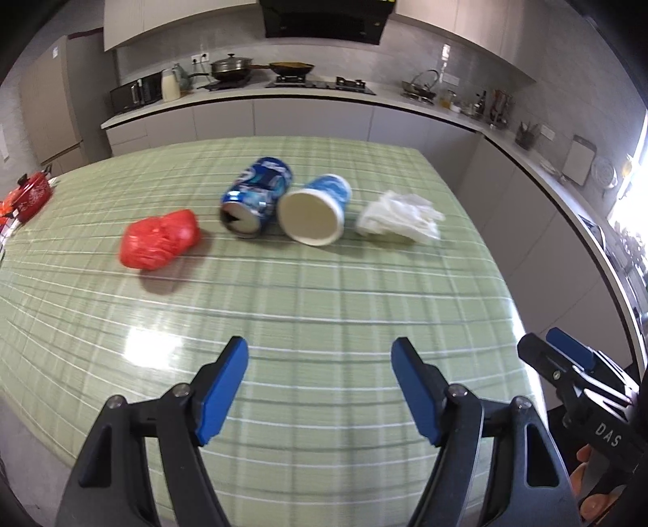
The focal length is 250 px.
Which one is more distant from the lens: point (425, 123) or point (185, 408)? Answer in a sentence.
Of point (425, 123) and point (185, 408), the one with the larger depth is point (425, 123).

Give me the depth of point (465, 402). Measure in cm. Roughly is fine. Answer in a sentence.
The estimated depth of point (465, 402) from the camera is 6 cm.

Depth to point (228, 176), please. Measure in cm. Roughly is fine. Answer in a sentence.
Point (228, 176) sits 38 cm from the camera.

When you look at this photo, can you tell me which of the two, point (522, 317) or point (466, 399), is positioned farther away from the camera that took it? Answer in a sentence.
Seen from the camera, of point (522, 317) and point (466, 399) the further one is point (522, 317).

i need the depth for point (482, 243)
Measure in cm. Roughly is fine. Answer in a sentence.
Point (482, 243) has a depth from the camera of 32 cm.

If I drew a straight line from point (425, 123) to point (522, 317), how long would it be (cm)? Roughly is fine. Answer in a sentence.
The direct distance between point (425, 123) and point (522, 317) works out to 139 cm.

